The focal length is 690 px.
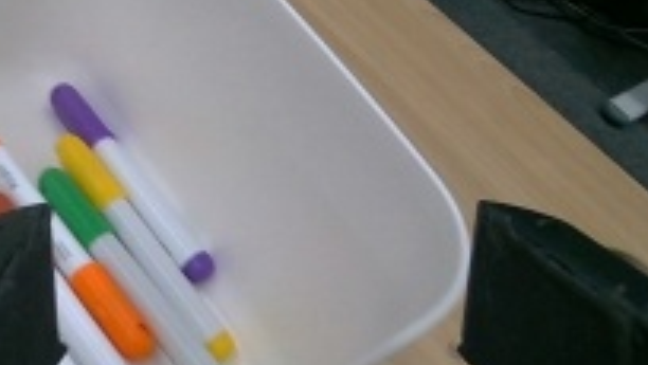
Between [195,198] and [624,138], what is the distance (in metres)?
1.537

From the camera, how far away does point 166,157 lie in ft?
1.085

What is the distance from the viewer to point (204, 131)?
30.3cm

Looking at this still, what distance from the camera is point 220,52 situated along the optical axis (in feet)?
0.901

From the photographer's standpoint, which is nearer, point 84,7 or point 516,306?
point 516,306

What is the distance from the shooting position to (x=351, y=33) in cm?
48.9

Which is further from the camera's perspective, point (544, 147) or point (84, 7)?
point (544, 147)

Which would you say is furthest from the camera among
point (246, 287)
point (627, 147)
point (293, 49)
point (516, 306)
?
point (627, 147)

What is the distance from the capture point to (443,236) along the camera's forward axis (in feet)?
0.694

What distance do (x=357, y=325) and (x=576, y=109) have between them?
5.051ft

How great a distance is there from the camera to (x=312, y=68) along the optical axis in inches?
9.39

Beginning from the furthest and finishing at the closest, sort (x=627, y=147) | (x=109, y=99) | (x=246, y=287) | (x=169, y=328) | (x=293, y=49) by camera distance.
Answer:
(x=627, y=147)
(x=109, y=99)
(x=246, y=287)
(x=169, y=328)
(x=293, y=49)

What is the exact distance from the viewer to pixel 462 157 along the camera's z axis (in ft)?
1.477

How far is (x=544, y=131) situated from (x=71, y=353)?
0.354 m

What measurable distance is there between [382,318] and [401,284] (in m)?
0.020

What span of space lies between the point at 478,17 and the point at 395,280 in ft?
5.403

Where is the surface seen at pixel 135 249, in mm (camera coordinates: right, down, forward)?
(-85, 30, 301)

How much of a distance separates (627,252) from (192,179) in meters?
0.277

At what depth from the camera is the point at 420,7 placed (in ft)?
1.763

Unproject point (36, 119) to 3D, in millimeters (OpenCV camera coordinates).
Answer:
(-149, -33, 341)

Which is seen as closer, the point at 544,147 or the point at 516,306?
the point at 516,306

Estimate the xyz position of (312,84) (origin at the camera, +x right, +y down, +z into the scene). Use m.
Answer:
(-0.005, -0.034, 0.242)

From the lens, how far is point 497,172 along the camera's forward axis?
45.3cm
